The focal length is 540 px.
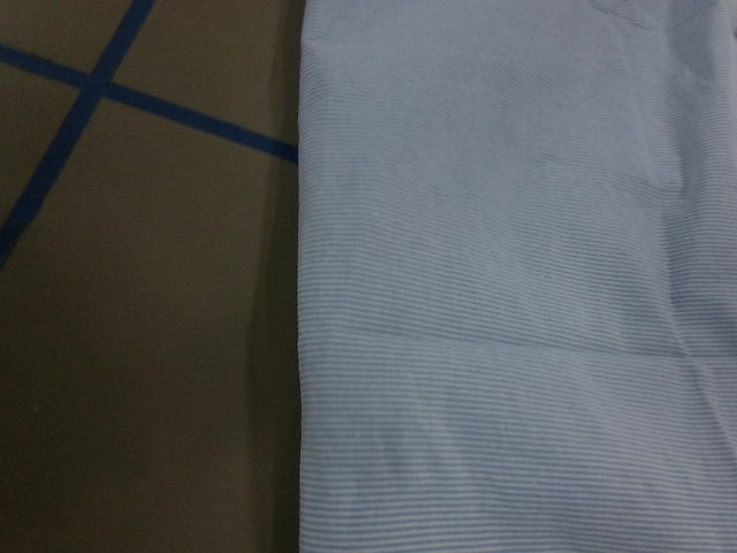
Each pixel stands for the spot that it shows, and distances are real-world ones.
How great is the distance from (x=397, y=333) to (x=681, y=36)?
0.301 m

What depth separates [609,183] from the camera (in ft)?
0.968

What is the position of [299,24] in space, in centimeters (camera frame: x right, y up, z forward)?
(-4.0, 14.7, 30.8)

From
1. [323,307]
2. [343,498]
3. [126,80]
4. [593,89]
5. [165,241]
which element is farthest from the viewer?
[593,89]

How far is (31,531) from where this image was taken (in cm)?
19.4

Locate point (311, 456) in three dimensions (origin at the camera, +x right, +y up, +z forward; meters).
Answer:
(-0.022, -0.068, 0.205)

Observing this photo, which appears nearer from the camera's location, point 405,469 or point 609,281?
point 405,469

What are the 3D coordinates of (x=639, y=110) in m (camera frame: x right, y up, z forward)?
(0.165, 0.103, 0.325)

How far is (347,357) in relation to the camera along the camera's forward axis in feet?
0.710

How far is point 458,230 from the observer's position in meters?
0.252

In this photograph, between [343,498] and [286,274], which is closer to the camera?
[343,498]

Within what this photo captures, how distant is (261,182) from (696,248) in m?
0.234

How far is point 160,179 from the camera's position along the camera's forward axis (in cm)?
25.5

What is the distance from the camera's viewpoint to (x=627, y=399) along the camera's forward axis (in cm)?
24.9

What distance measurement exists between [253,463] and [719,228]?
0.883 ft

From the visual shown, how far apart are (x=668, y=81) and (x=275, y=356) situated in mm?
299

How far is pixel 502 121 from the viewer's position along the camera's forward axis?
28.8 cm

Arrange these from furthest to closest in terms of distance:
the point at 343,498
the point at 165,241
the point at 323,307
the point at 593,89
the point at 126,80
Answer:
the point at 593,89 → the point at 126,80 → the point at 165,241 → the point at 323,307 → the point at 343,498

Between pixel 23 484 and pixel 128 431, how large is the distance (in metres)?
0.039

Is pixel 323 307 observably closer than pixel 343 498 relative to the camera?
No

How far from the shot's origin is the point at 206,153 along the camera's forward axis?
10.47 inches

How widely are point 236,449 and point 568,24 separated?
0.311 metres

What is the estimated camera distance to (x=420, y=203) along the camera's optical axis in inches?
9.91
